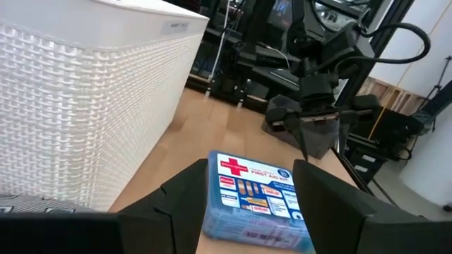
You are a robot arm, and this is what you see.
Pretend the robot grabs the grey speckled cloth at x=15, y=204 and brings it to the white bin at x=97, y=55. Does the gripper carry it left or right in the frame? right
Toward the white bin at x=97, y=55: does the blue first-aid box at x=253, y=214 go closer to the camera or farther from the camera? closer
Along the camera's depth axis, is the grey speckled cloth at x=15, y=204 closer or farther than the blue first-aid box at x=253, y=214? closer
